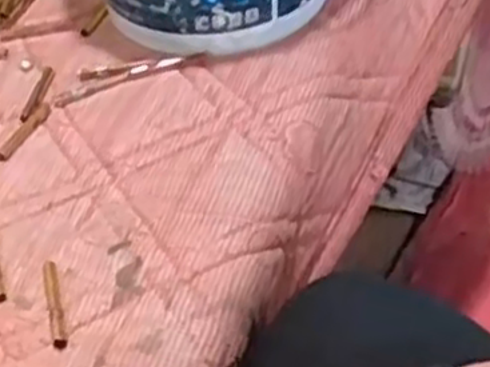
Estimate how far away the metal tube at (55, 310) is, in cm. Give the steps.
Endpoints: (48, 260), (61, 350)
Physical size ≈ 5.0 cm
Apparent size = √((61 − 48)² + (350 − 260)²) = 91 px
Focal length ≈ 920 px
Distance from the camera = focal length × physical size ÷ apparent size = 920 × 5.0 ÷ 91 = 50.5 cm
